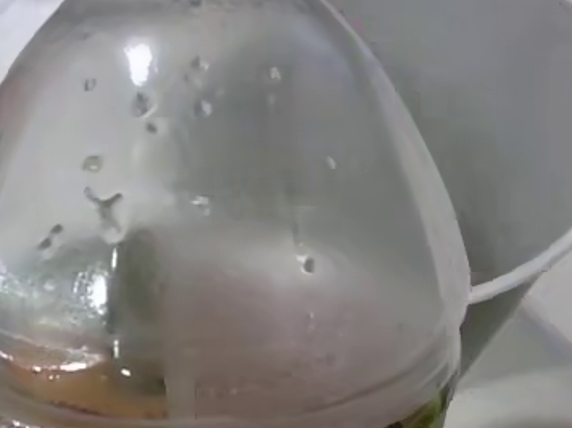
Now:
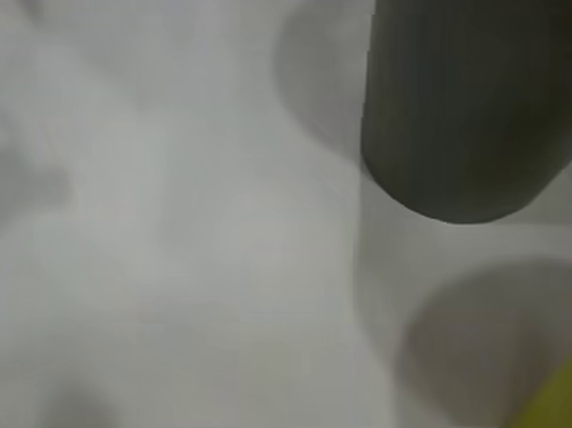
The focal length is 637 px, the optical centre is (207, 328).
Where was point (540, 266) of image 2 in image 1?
out of view
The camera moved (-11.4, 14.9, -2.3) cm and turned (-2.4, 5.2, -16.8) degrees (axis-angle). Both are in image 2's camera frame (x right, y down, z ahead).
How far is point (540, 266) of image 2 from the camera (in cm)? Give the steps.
Same point in image 1: out of view, so can't triangulate
Depth by eye ≈ 46.9 cm
